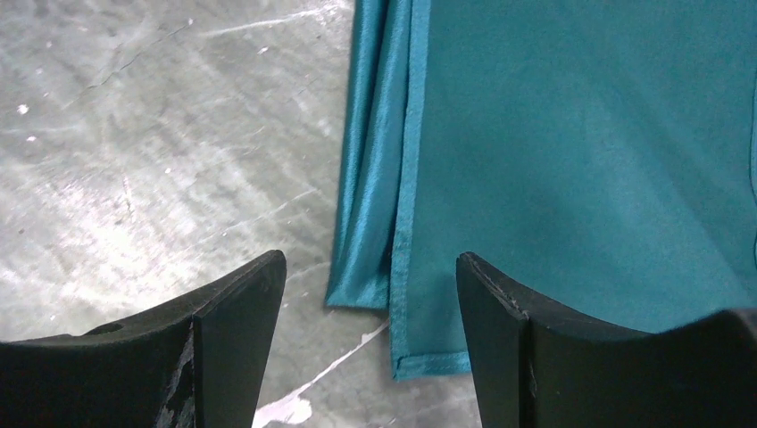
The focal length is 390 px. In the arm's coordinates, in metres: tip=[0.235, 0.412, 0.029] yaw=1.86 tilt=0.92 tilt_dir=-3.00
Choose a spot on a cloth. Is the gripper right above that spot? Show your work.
Cloth: pixel (550, 128)
Spot straight below the gripper: (368, 259)
Error right in the image ≈ 0.087 m
Error up in the image ≈ 0.059 m
Image right, in the arm's axes = (cos(yaw), sin(yaw)) = (cos(1.86), sin(1.86)) = (-0.285, 0.958)
Image up, in the arm's axes = (-sin(yaw), cos(yaw)) = (-0.958, -0.285)
Move = error right × image right + error up × image up = 0.087 × (-0.285, 0.958) + 0.059 × (-0.958, -0.285) = (-0.081, 0.067) m
Goal = tip + move = (0.235, 0.412) + (-0.081, 0.067) = (0.154, 0.479) m
Distance to move = √((-0.081)² + 0.067²) = 0.105 m
Lined up (within 0.02 m)? 0.105 ≥ 0.02, so no
